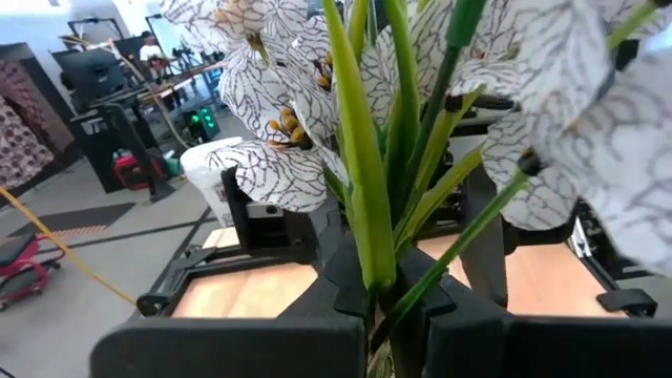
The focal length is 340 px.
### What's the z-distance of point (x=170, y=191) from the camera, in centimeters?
354.3 centimeters.

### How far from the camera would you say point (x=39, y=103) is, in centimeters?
413.4 centimeters.

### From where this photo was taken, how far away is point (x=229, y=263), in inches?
28.7 inches.

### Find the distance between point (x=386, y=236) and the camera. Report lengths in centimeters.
7.5 centimeters.

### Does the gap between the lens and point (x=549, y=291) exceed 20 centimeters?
Yes.

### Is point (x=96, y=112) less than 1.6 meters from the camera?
No.

